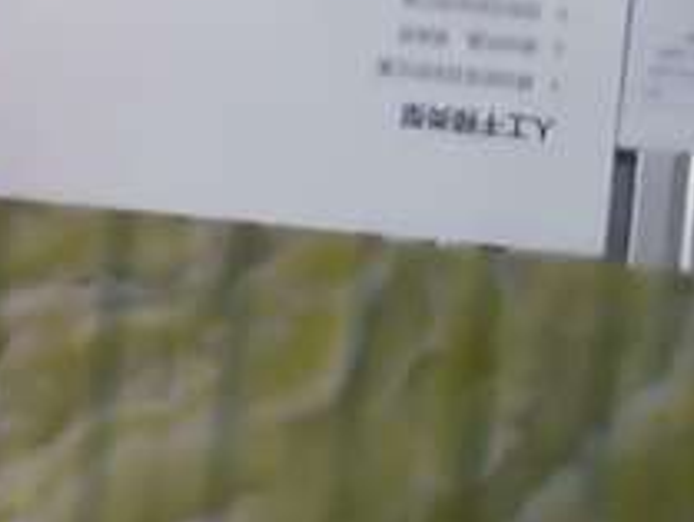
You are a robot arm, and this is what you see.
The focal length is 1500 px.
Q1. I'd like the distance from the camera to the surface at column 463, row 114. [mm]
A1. About 480 mm.

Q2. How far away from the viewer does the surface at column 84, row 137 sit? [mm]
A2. It's about 492 mm away.

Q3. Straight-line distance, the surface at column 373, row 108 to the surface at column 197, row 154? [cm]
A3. Roughly 5.8 cm in a straight line.

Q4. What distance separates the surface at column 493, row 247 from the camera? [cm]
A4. Estimated at 48.0 cm.

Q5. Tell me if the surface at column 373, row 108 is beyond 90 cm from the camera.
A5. No

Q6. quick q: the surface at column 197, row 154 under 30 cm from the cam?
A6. No

